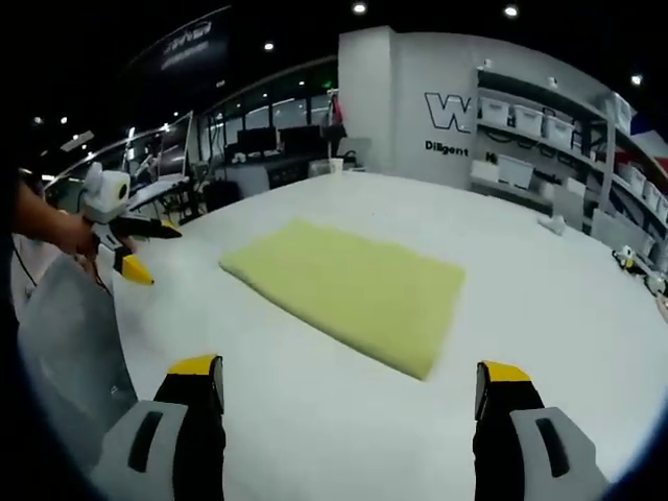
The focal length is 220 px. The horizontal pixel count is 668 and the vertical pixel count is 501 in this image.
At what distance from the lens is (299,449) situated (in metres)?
0.124

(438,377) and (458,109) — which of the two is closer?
(438,377)

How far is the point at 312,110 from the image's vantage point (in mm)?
3140

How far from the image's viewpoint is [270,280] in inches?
12.24

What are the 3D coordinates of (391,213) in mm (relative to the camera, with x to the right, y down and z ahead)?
(120, -126, 561)

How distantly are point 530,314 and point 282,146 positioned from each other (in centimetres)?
417.2

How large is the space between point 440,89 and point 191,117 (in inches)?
100.23

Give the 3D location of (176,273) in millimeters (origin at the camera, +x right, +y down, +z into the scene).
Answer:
(-316, 23, 324)

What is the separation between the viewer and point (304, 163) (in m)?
2.376

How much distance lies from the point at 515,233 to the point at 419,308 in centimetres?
47.3

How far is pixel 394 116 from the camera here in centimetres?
214.9

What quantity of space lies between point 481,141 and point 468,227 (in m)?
2.193

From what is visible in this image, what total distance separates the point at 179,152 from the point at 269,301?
0.700 metres

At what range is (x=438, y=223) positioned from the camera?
1.683ft

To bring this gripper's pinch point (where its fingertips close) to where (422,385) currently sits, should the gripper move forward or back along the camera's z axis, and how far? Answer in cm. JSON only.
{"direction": "forward", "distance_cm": 4.7}

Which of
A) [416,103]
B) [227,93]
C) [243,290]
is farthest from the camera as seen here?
[227,93]

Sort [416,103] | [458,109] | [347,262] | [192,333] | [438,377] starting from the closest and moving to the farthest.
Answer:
[438,377] → [192,333] → [347,262] → [458,109] → [416,103]

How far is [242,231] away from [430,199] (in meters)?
0.591

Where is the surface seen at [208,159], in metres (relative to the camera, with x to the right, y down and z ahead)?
(-3.749, -2.787, 4.689)

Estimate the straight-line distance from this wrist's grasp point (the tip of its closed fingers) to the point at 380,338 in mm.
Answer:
104

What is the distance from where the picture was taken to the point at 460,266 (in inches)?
13.57

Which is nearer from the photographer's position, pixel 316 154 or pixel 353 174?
pixel 353 174

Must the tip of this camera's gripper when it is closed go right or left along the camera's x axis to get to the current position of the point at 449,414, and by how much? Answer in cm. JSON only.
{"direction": "right", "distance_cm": 7.9}

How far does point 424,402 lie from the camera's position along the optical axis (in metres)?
0.159

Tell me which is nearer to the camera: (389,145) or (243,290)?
(243,290)

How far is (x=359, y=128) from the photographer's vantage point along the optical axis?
2.296 m

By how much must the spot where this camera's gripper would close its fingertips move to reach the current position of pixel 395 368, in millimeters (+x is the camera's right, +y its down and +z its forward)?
(36, 49, 66)
